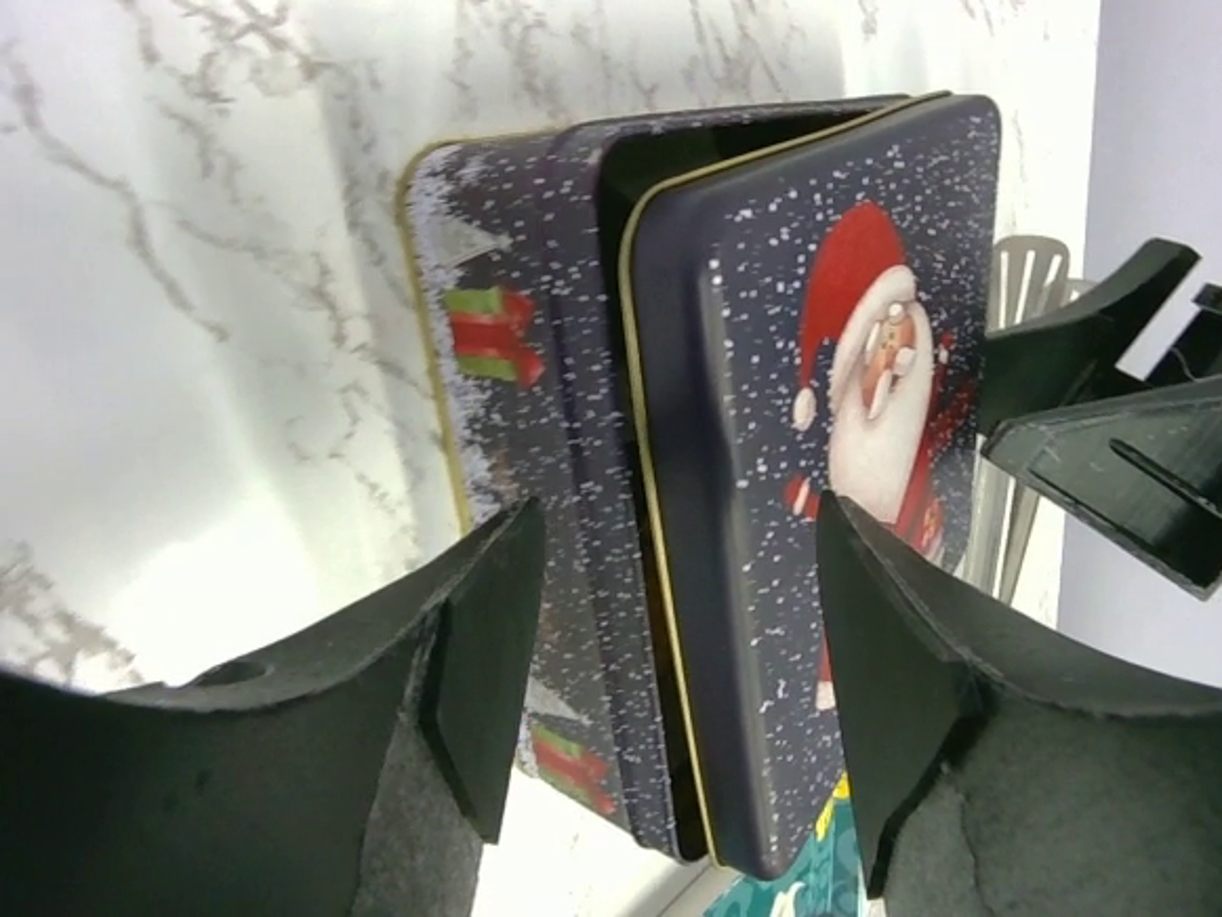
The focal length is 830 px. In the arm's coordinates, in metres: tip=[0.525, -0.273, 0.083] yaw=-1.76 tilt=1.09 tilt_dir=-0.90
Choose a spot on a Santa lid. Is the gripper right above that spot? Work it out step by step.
Santa lid: at (863, 280)
Spot straight below the gripper: (615, 506)
Error right in the image ≈ 0.058 m
Error up in the image ≈ 0.043 m
Image right, in the arm's axes = (cos(yaw), sin(yaw)) = (cos(-1.76), sin(-1.76)) = (-0.188, -0.982)
Image up, in the arm's axes = (-sin(yaw), cos(yaw)) = (0.982, -0.188)
Move = error right × image right + error up × image up = 0.058 × (-0.188, -0.982) + 0.043 × (0.982, -0.188) = (0.031, -0.065) m
Goal = tip + move = (0.525, -0.273) + (0.031, -0.065) = (0.556, -0.338) m
Distance to move = √(0.031² + (-0.065)²) = 0.072 m
Lined up (within 0.02 m)? 0.072 ≥ 0.02, so no
